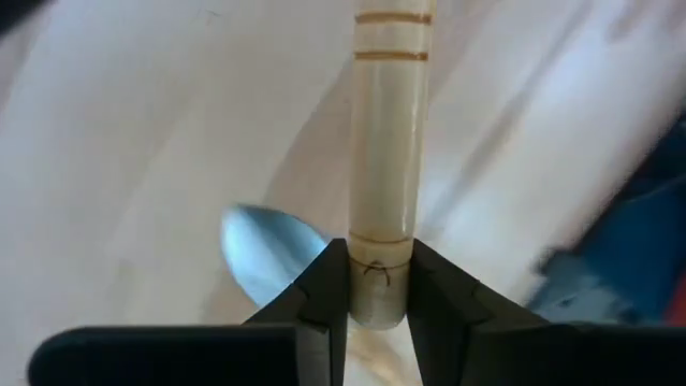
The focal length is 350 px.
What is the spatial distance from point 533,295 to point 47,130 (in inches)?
14.52

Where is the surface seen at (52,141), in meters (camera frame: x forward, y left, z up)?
(0.129, 0.108, 0.019)

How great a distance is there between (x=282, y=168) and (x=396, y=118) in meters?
0.104

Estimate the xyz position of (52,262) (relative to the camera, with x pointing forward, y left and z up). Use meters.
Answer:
(0.141, 0.119, -0.029)

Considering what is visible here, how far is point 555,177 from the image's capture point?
0.278 metres

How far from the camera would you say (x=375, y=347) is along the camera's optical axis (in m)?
0.247

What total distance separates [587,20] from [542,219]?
0.492 ft

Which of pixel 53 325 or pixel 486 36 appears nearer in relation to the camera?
pixel 53 325

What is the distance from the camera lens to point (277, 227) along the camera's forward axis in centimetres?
18.1

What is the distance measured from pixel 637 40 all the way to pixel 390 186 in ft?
1.005

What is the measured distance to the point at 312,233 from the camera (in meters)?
0.192

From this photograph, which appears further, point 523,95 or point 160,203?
point 523,95

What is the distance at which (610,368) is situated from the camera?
0.035 metres

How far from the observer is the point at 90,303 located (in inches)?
6.02

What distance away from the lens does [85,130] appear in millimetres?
132

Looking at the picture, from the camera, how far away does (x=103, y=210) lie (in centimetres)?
14.4

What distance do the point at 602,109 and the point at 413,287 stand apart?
0.285 metres

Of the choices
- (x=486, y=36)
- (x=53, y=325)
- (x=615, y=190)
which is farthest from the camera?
(x=615, y=190)

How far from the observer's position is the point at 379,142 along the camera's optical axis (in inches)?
3.14

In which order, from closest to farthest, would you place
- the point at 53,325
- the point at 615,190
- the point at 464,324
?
the point at 464,324 → the point at 53,325 → the point at 615,190

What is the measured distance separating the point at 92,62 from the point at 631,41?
0.348 m

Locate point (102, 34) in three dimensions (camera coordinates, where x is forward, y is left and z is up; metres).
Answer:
(0.126, 0.087, 0.057)

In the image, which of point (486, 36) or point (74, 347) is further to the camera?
point (486, 36)
